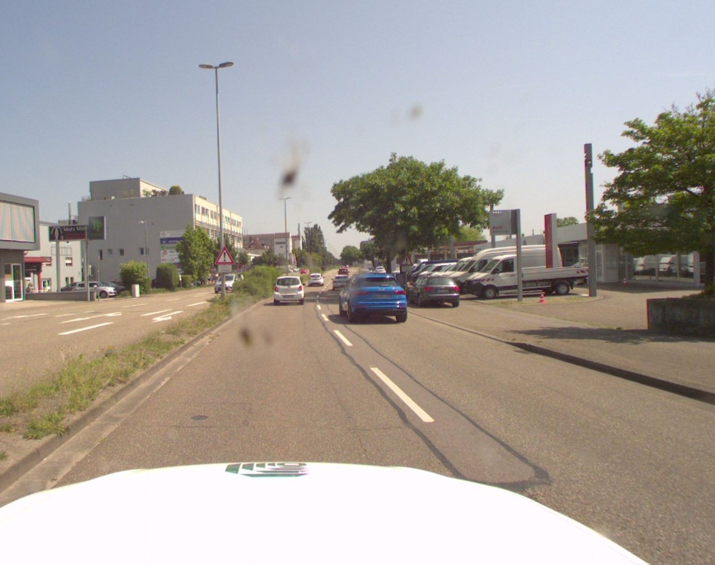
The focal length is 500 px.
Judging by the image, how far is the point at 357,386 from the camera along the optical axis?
703 cm

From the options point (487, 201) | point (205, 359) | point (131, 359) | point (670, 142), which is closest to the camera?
point (131, 359)

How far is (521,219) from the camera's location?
25.8 m

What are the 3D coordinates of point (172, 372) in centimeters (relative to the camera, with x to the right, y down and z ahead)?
(-304, 145, 771)

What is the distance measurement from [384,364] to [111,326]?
29.7ft

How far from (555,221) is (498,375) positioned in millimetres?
25772

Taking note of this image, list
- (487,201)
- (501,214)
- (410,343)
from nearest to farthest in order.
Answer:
(410,343) → (501,214) → (487,201)

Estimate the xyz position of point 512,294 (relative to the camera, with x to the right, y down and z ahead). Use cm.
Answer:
(841, 69, 3078)

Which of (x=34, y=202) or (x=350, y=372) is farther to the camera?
(x=34, y=202)

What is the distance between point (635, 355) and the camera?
9.43m

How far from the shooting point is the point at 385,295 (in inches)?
614

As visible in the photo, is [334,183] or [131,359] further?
[334,183]

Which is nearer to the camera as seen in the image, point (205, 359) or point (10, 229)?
point (205, 359)

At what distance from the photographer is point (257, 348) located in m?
10.5

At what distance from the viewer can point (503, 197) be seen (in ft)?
94.9

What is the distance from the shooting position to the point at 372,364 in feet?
28.8

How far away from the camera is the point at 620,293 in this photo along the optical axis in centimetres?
2873

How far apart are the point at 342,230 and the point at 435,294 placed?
61.8 feet

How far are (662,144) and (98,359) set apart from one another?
13.1m

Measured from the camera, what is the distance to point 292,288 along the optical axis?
25.4m

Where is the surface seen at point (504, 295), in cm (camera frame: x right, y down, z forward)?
(810, 70, 3124)

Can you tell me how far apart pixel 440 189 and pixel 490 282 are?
566cm

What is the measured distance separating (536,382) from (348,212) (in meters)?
29.5
